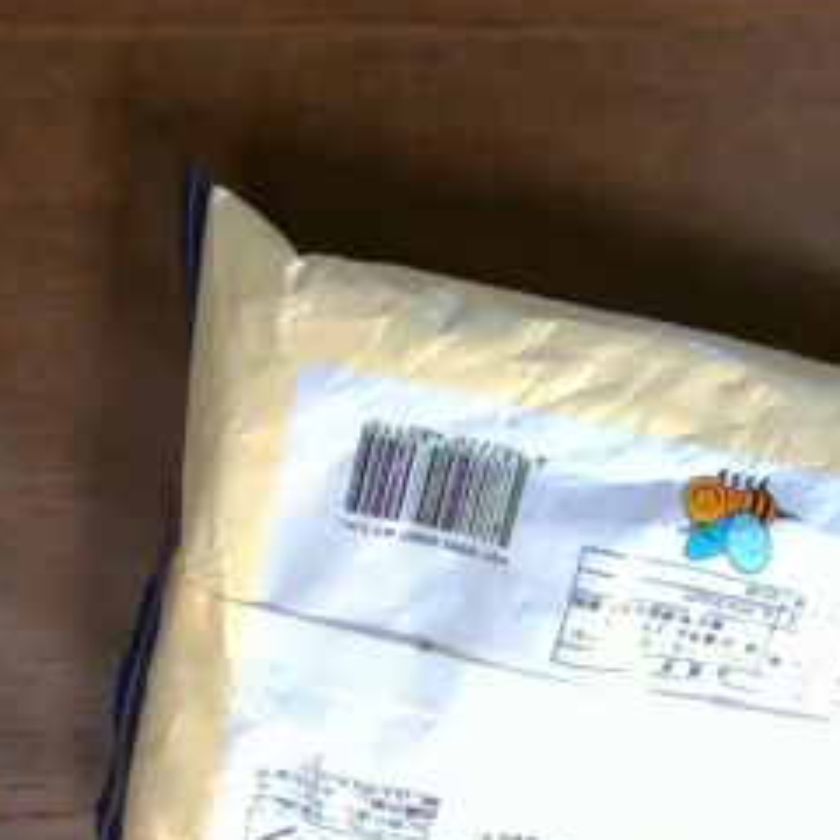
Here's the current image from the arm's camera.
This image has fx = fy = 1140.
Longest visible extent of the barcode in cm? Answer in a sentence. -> Judging from the image, the barcode is about 2.4 centimeters long.
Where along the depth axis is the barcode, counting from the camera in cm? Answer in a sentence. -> The distance from the camera to the barcode is 16.5 centimeters.
